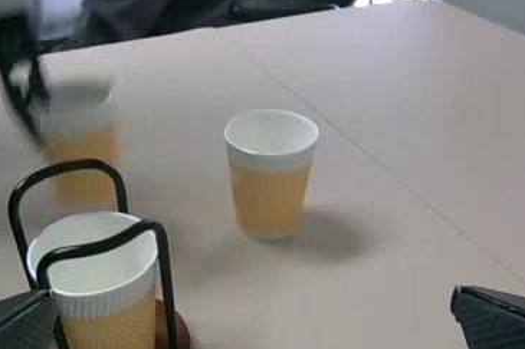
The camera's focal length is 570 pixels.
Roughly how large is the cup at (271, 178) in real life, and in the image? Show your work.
Real span: about 9.9 cm
Opposite edges: (271, 111), (271, 237)
Span in the image = 237 - 111 = 126 px
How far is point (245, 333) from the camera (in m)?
0.382
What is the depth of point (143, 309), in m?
0.320
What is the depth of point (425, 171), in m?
0.527
